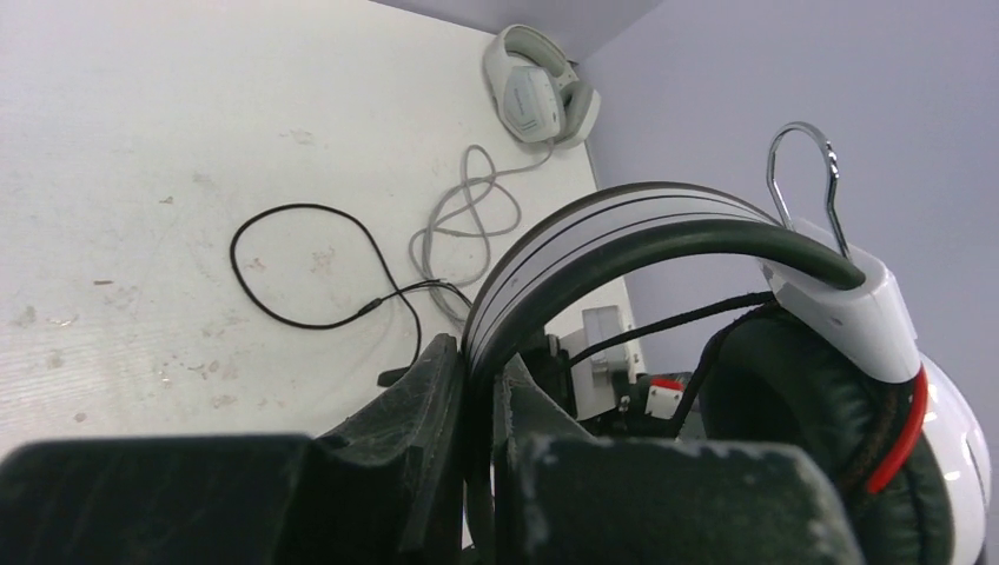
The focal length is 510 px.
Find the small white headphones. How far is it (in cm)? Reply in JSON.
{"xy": [546, 100], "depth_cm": 72.5}
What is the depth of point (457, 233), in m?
0.678
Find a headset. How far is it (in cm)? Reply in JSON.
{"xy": [844, 381], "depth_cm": 16.4}
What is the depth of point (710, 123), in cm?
80.3
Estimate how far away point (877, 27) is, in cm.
63.4
